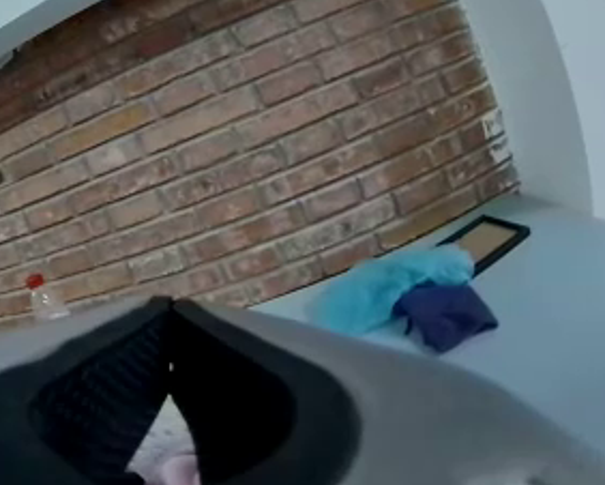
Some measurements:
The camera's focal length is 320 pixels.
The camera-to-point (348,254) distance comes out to 27 inches.
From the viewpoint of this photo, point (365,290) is 22 inches away.
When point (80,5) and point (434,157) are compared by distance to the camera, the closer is point (80,5).
